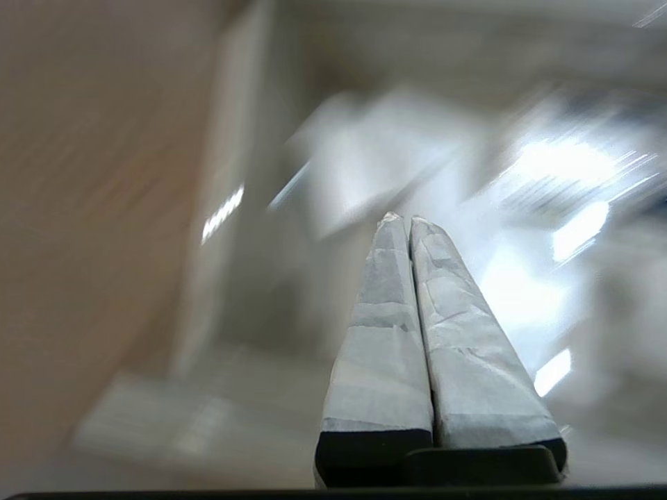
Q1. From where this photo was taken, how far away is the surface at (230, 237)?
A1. 32.4 cm

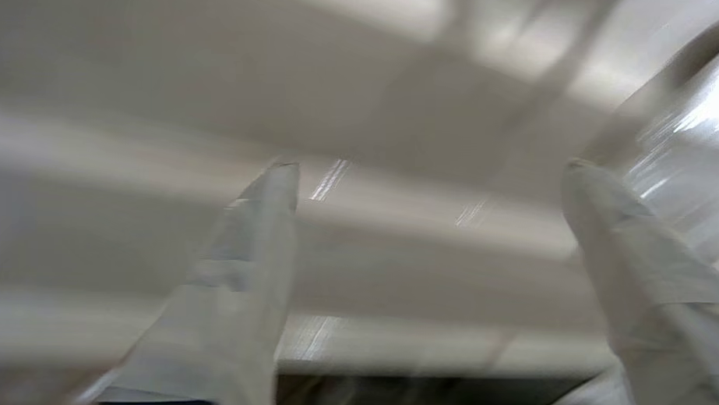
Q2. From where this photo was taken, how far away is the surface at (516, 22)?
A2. 31.6 cm

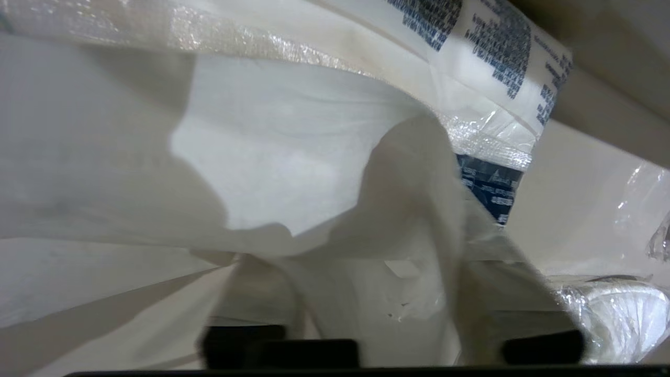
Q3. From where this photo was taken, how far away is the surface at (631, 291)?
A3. 30.8 cm

